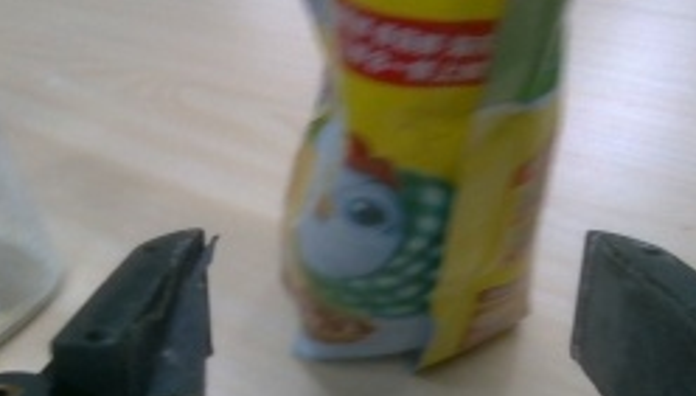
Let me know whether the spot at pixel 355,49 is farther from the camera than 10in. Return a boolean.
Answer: false
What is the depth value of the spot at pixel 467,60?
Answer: Its depth is about 0.111m.
